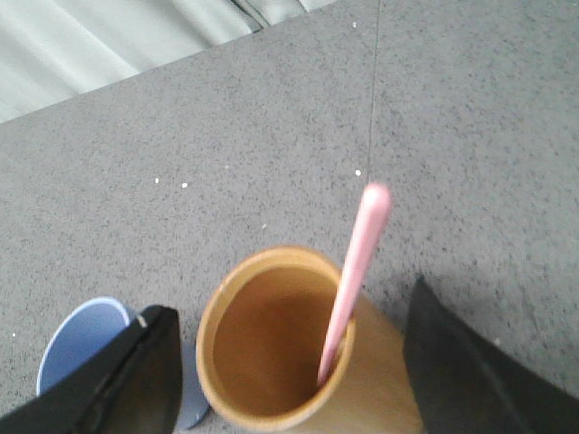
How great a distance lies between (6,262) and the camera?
0.617 metres

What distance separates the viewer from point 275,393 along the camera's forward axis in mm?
274

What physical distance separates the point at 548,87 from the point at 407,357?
12.92 inches

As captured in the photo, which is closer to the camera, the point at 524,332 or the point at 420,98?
the point at 524,332

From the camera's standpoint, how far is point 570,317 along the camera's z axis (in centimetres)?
29.0

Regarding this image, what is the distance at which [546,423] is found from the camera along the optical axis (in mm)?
67

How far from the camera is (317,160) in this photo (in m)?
0.444

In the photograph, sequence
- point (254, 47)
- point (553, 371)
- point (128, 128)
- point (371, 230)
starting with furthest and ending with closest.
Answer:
point (128, 128) → point (254, 47) → point (553, 371) → point (371, 230)

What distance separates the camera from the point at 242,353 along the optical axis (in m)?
0.259

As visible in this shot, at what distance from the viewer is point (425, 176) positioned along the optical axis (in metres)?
0.382

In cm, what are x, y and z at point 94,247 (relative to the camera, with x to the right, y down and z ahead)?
(-21.7, 3.4, 54.4)

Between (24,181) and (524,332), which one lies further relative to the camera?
(24,181)

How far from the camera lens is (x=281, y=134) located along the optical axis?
48.5cm

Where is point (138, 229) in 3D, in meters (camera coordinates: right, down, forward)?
(-0.162, 0.013, 0.522)

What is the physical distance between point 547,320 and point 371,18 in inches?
13.57

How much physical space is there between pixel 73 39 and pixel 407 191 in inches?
19.93

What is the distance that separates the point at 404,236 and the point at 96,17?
18.89 inches

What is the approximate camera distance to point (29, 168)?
2.333 ft

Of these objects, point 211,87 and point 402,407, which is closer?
point 402,407

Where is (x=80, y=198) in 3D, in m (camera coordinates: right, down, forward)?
(-0.260, -0.023, 0.607)

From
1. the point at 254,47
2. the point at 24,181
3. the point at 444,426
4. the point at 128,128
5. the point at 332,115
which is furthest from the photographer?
the point at 24,181

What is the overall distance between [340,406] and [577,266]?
183 millimetres

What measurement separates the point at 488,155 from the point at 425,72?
11.2cm
